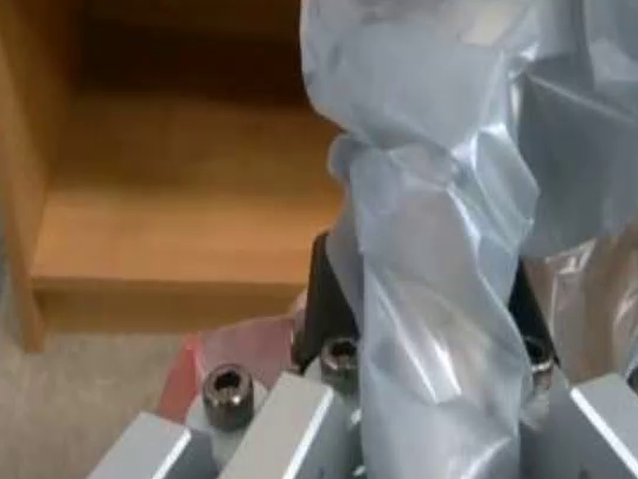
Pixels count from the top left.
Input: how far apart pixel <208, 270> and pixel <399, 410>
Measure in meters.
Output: Roughly 0.398 m.
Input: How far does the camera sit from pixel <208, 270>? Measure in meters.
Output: Roughly 0.480 m.
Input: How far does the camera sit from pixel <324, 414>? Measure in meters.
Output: Roughly 0.088 m.
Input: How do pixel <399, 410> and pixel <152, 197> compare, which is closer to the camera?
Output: Pixel <399, 410>.
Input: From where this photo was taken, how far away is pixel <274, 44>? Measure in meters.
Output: Roughly 0.674 m.
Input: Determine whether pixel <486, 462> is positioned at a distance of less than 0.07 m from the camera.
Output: No.
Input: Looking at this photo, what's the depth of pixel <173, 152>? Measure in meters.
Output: Roughly 0.547 m.
